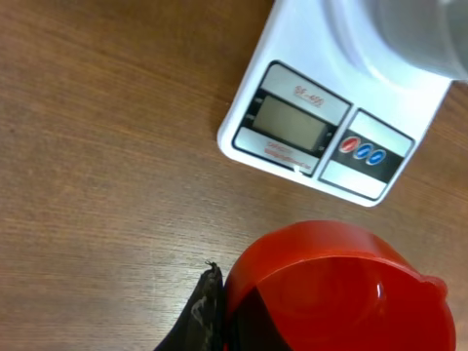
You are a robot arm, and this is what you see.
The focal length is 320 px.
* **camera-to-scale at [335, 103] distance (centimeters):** 20.3
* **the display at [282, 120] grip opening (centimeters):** 2.0
